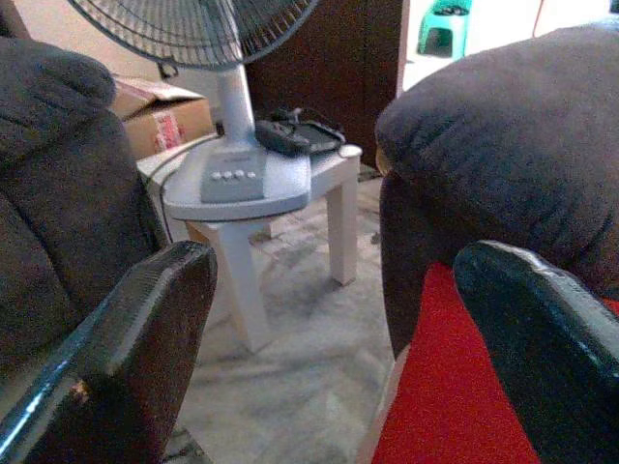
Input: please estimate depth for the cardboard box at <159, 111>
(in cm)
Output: I'd say 86.9 cm.
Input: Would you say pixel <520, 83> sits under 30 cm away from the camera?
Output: no
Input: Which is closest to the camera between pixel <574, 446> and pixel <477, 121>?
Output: Pixel <574, 446> is closer.
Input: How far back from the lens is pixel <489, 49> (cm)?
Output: I'd say 45.8 cm.
